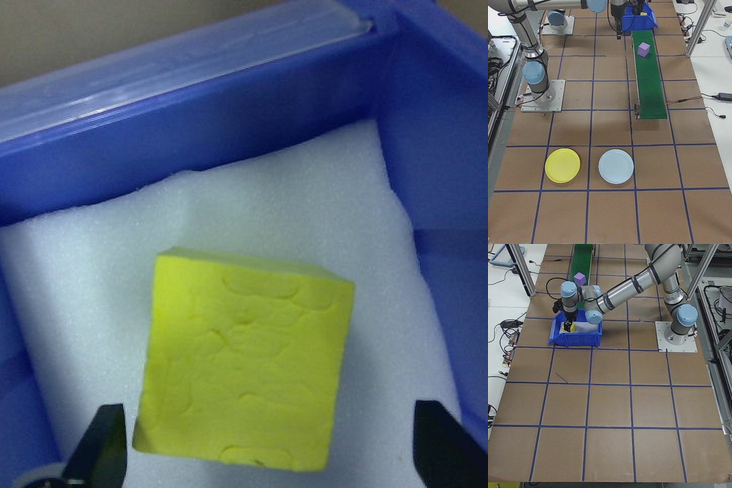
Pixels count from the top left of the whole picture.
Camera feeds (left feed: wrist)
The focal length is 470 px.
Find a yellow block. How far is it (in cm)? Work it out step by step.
Position in the image: (242, 366)
Edge pixels: (232, 464), (256, 266)
Span in pixels = √((256 − 232)² + (464 − 266)²) = 199 px
True span ≈ 6.0 cm
Depth = focal length × true span / span in pixels = 470 × 6.0 / 199 = 14.2 cm
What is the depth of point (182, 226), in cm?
20.1
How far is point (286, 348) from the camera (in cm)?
14.1
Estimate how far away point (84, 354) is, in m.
0.198
